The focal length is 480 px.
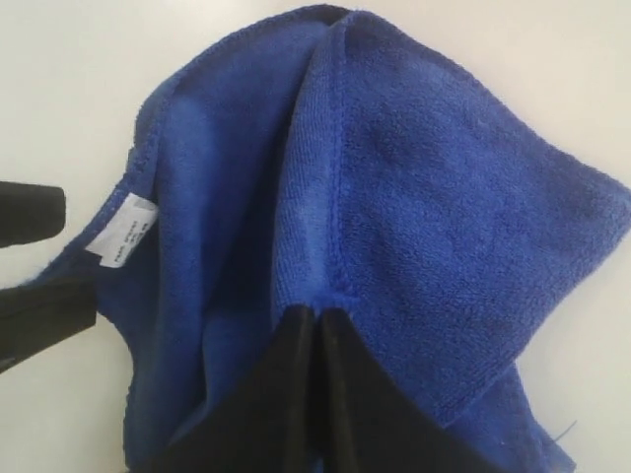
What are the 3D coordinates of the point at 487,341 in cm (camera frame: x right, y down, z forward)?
(5.7, 4.1, 16.2)

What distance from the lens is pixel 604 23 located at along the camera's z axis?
0.193 metres

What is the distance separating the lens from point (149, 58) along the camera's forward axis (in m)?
0.262

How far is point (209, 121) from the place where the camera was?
0.194m

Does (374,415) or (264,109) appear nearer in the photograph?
(374,415)

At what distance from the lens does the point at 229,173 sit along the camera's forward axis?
19.5cm

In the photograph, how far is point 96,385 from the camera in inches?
9.17

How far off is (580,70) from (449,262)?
3.74 inches

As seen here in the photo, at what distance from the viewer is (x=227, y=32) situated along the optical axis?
25.0 centimetres

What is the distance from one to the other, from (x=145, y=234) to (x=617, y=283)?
178mm

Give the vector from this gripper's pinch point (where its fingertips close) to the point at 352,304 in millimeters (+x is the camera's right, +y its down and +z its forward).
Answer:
(14, 0, 56)

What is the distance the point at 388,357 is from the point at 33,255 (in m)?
0.196

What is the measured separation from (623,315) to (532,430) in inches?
2.03

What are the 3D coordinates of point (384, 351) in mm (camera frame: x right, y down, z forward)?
(24, 47, 170)

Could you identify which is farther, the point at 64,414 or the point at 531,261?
the point at 64,414

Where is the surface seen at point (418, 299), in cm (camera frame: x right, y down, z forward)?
(3.7, 2.9, 17.1)

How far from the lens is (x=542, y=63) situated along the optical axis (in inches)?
7.79

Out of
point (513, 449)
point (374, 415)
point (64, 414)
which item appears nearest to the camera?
point (374, 415)

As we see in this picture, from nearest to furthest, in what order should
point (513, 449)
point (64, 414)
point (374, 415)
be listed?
point (374, 415)
point (513, 449)
point (64, 414)

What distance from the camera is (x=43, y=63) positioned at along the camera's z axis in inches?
11.27

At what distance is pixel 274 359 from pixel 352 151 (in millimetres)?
120

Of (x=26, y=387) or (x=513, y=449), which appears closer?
(x=513, y=449)

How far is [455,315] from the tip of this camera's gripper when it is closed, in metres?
0.067

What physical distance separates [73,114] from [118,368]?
0.139m

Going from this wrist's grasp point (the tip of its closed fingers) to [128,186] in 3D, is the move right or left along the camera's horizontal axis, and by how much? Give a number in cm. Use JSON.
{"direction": "left", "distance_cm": 7.1}

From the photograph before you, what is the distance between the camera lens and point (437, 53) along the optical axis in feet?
0.653

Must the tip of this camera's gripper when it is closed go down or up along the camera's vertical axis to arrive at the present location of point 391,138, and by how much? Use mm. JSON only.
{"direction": "up", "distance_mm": 63}
